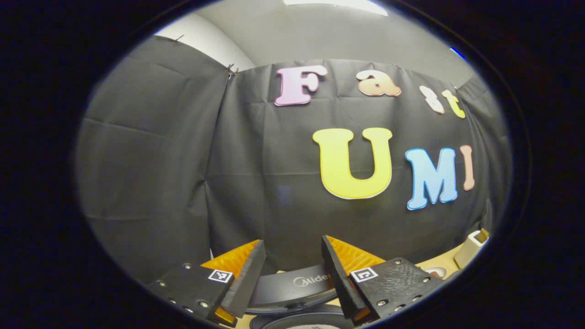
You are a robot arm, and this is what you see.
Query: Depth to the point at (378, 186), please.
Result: 0.49 m
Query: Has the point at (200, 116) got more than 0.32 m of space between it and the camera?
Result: yes
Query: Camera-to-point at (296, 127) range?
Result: 0.63 m
